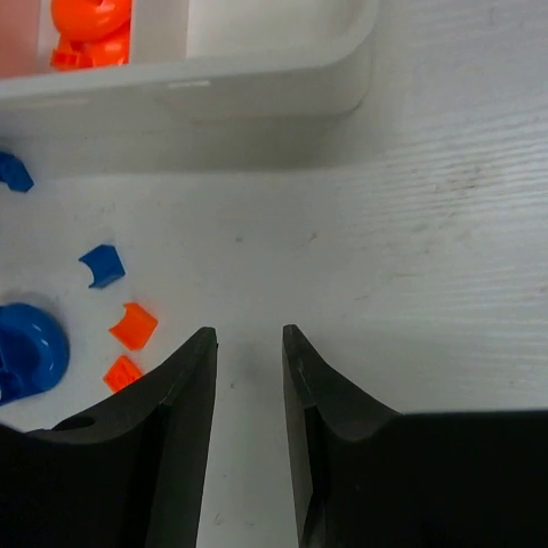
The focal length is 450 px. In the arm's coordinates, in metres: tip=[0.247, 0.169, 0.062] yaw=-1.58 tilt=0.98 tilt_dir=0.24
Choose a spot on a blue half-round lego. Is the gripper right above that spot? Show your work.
Blue half-round lego: at (23, 359)
Going straight down, the gripper lands at: (288, 329)
Offset right in the image ≈ -0.134 m
Offset up in the image ≈ -0.015 m
Image right, in the arm's axes = (cos(yaw), sin(yaw)) = (cos(-1.58), sin(-1.58)) = (-0.009, -1.000)
Image up, in the arm's axes = (-sin(yaw), cos(yaw)) = (1.000, -0.009)
Move = offset right · image right + offset up · image up = -0.134 · (-0.009, -1.000) + (-0.015) · (1.000, -0.009) = (-0.014, 0.134) m
Goal = tip + move = (0.247, 0.169) + (-0.014, 0.134) = (0.233, 0.303) m
Distance to move = √((-0.014)² + 0.134²) = 0.135 m
Lined up (within 0.02 m)? 0.135 ≥ 0.02, so no
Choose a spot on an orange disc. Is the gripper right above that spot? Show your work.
Orange disc: at (81, 19)
Going straight down, the gripper lands at: (288, 329)
Offset right in the image ≈ -0.081 m
Offset up in the image ≈ 0.135 m
Image right, in the arm's axes = (cos(yaw), sin(yaw)) = (cos(-1.58), sin(-1.58)) = (-0.009, -1.000)
Image up, in the arm's axes = (-sin(yaw), cos(yaw)) = (1.000, -0.009)
Move = offset right · image right + offset up · image up = -0.081 · (-0.009, -1.000) + 0.135 · (1.000, -0.009) = (0.136, 0.080) m
Goal = tip + move = (0.247, 0.169) + (0.136, 0.080) = (0.383, 0.249) m
Distance to move = √(0.136² + 0.080²) = 0.158 m
Lined up (within 0.02 m)? 0.158 ≥ 0.02, so no
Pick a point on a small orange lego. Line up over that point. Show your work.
Small orange lego: at (137, 325)
Going straight down, the gripper lands at: (288, 329)
Offset right in the image ≈ -0.071 m
Offset up in the image ≈ 0.001 m
Image right, in the arm's axes = (cos(yaw), sin(yaw)) = (cos(-1.58), sin(-1.58)) = (-0.009, -1.000)
Image up, in the arm's axes = (-sin(yaw), cos(yaw)) = (1.000, -0.009)
Move = offset right · image right + offset up · image up = -0.071 · (-0.009, -1.000) + 0.001 · (1.000, -0.009) = (0.002, 0.071) m
Goal = tip + move = (0.247, 0.169) + (0.002, 0.071) = (0.249, 0.240) m
Distance to move = √(0.002² + 0.071²) = 0.071 m
Lined up before moving (within 0.02 m)? 0.071 ≥ 0.02, so no
